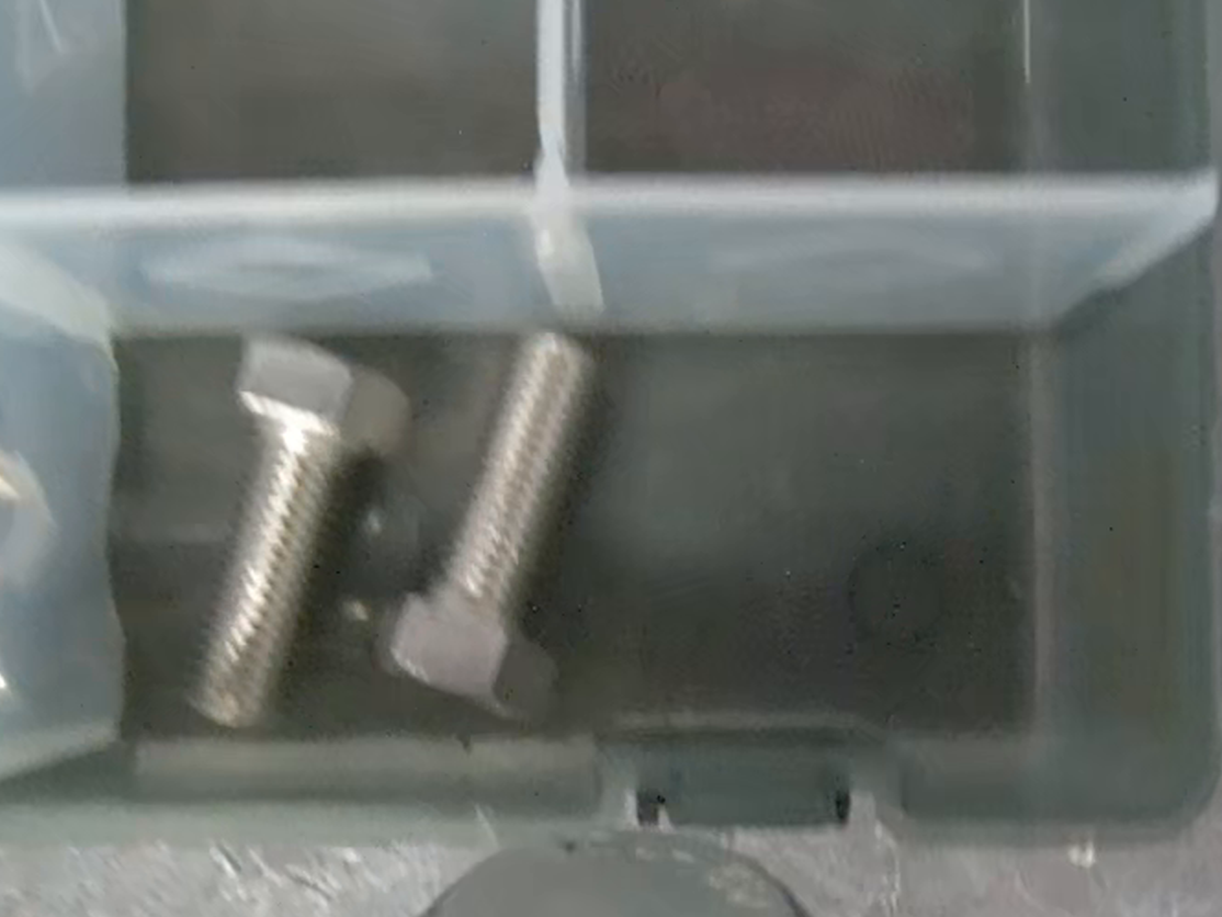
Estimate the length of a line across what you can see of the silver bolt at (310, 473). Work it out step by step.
Actual size ≈ 4.6 cm
Endpoints: (278, 691), (329, 353)
Size in pixels = √((329 - 278)² + (691 - 353)²) = 342 px
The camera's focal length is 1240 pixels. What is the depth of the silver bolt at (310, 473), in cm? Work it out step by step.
Distance = focal length × actual size / size in pixels = 1240 × 4.6 / 342 = 16.7 cm
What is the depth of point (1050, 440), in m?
0.19
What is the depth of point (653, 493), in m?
0.19
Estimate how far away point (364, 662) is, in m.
0.19
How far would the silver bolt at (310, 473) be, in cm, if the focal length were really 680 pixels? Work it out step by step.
Distance = focal length × actual size / size in pixels = 680 × 4.6 / 342 = 9.1 cm
